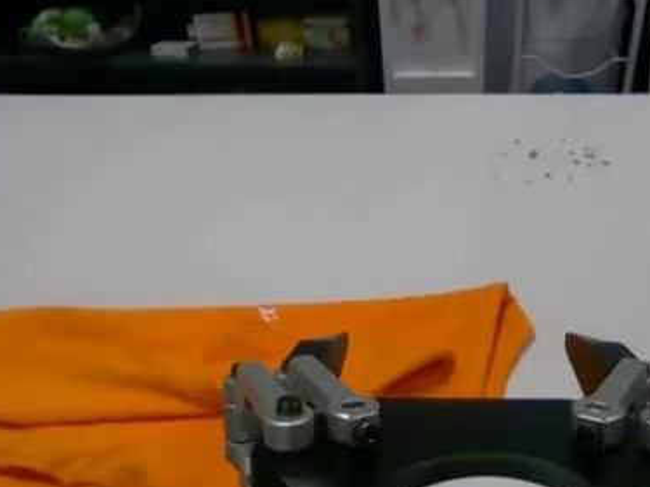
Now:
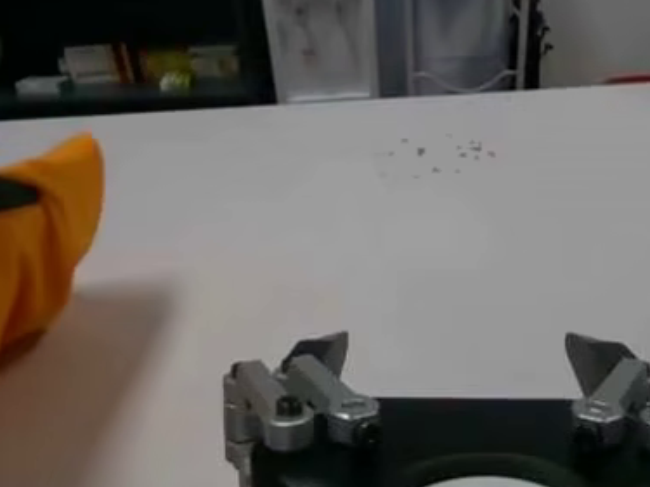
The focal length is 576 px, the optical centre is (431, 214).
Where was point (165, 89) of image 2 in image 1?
[280, 58]
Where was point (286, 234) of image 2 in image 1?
[401, 232]
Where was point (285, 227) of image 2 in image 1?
[399, 224]
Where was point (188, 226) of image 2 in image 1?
[310, 214]
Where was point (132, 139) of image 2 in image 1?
[260, 121]
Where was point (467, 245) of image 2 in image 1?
[577, 260]
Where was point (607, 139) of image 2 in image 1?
out of view
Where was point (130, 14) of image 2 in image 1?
out of view
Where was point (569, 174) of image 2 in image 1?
out of view
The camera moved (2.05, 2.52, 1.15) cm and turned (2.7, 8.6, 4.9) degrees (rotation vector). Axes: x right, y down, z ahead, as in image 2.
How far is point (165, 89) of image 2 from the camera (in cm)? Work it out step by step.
Match in image 1: (280, 58)
Lens distortion: small
Without the rotation = (280, 58) rotated by (-2.7, -8.6, -4.9) degrees = (173, 97)
Shift in x = 173 - 165 = 8 px, too small to triangulate
Estimated depth ~ 168.8 cm
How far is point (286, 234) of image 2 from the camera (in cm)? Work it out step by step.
Match in image 1: (401, 232)
Lens distortion: small
Without the rotation = (401, 232) rotated by (-2.7, -8.6, -4.9) degrees = (316, 266)
Shift in y = 266 - 234 = 32 px
Pixels from centre = 266 - 214 = 52 px
Depth = (focal length * move down - pixels from centre * move ahead) / shift = (576 * 2.52 - 52 * 1.15) / 32 = (1451.52 - 59.8) / 32 = 1391.72 / 32 = 43.5 cm
